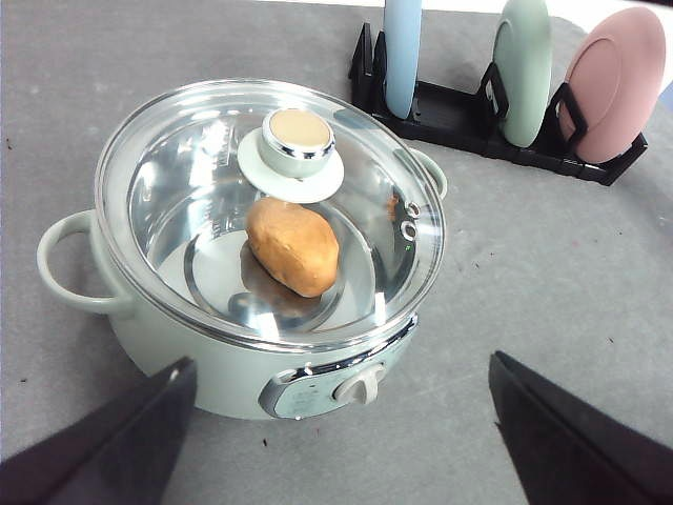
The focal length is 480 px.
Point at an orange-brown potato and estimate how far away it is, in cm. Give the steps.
Pixel: (294, 245)
Endpoints: (247, 215), (337, 273)
Size in the image = sqrt((337 - 247)^2 + (273 - 215)^2) = 107 px
Physical size: about 8.6 cm
Distance from the camera = focal length * physical size / size in the image = 480 * 8.6 / 107 = 38.6 cm
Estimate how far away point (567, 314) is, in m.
0.536
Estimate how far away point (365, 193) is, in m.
0.427
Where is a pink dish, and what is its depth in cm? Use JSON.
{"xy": [615, 84], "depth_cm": 58.4}
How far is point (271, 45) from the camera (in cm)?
69.7
